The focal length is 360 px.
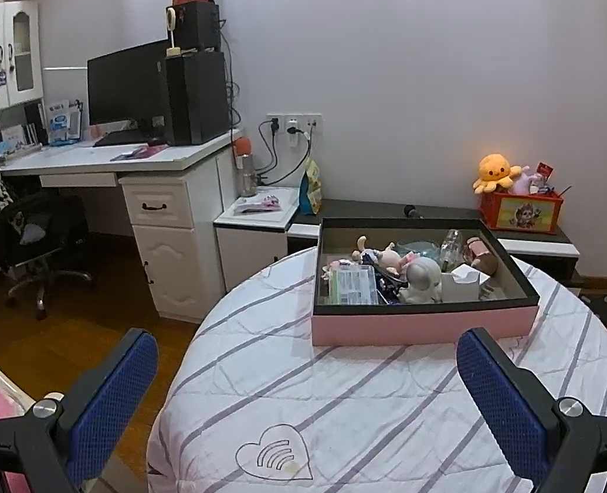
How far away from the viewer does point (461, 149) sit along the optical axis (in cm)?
141.2

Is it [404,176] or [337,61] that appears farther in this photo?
[404,176]

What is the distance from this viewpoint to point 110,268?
189.1 cm

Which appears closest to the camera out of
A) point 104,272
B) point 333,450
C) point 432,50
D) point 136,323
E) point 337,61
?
point 333,450

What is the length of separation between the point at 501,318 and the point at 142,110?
1645mm

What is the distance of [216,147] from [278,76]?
426mm

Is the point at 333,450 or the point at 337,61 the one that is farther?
the point at 337,61

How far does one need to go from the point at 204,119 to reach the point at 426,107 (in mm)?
914

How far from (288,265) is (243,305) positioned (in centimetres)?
11.9

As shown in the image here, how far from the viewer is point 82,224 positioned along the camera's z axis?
1669mm

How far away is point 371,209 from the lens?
1.53 metres

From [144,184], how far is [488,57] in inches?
57.28

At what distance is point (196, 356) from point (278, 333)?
103 mm

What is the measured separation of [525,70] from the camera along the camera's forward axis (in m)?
1.18

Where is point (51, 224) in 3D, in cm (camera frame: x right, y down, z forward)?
(-125.9, -9.4, 149.1)

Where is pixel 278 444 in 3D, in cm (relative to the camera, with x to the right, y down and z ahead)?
(-2.2, 18.0, 29.4)

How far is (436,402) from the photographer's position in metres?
0.33

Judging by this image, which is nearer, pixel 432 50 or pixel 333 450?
pixel 333 450

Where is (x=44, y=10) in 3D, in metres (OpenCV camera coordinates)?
(-1.671, -1.481, 1.485)

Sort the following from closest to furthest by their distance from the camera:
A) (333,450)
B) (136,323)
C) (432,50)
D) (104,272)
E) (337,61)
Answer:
1. (333,450)
2. (432,50)
3. (337,61)
4. (136,323)
5. (104,272)

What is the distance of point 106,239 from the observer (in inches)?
84.82

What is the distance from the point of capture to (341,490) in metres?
0.25

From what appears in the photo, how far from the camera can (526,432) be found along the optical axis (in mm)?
65
